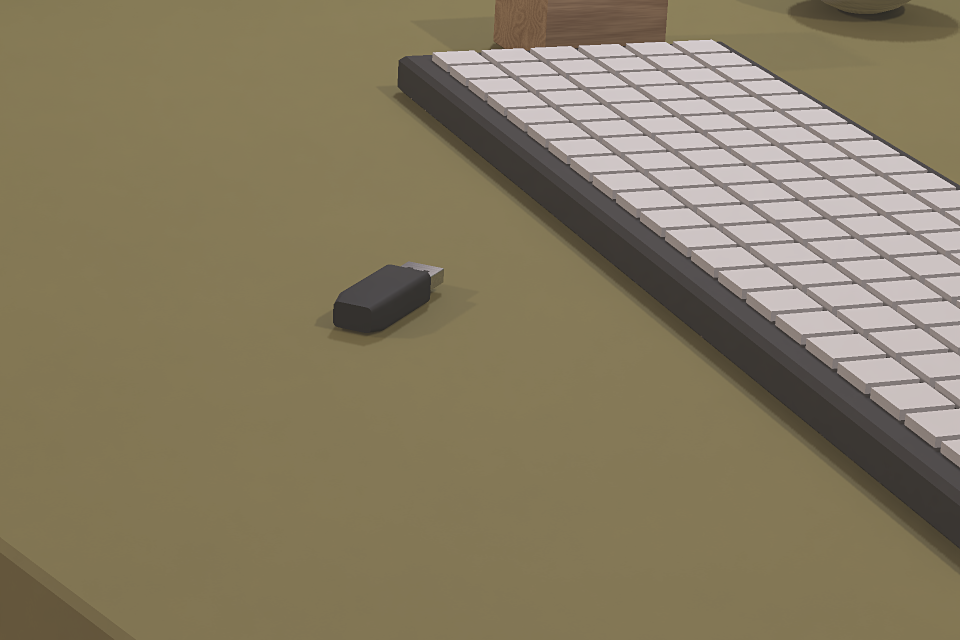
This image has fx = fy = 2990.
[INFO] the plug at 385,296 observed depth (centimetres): 85.1
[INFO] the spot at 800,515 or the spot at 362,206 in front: spot at 800,515
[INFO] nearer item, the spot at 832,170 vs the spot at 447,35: spot at 832,170
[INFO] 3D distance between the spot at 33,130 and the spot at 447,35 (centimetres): 21.1
